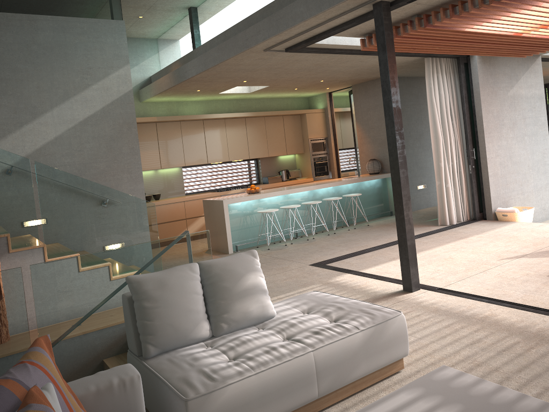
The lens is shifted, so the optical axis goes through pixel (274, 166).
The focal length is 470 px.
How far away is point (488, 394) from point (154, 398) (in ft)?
5.78

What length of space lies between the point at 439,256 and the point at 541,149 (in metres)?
4.64

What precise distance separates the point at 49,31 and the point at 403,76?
280 inches

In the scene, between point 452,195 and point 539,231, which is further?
point 452,195

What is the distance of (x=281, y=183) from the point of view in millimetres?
10944

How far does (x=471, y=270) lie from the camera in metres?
5.42

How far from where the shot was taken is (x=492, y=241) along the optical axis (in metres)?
6.75

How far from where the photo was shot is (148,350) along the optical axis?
2839 millimetres

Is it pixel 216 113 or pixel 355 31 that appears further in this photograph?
pixel 216 113

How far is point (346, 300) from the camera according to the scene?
11.5 ft

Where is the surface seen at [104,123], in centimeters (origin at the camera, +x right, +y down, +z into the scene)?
(-246, -62, 684)

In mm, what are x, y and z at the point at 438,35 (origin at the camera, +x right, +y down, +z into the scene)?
(1993, -1582, 5747)

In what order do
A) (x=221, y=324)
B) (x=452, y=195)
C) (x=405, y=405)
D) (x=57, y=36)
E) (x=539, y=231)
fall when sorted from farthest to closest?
1. (x=452, y=195)
2. (x=539, y=231)
3. (x=57, y=36)
4. (x=221, y=324)
5. (x=405, y=405)

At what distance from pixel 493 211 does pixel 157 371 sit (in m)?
7.27

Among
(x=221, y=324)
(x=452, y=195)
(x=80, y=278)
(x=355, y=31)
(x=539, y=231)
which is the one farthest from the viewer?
(x=452, y=195)

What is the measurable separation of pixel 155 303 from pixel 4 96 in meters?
4.62

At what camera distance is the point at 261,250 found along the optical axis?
25.7ft

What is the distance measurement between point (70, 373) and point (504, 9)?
5.16 metres

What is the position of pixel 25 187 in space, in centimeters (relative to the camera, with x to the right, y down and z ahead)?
(-266, 23, 507)

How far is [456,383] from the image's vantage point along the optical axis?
8.04 feet

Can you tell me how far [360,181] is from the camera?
9558 mm

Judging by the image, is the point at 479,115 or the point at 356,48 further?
the point at 479,115

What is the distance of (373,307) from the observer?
10.7ft
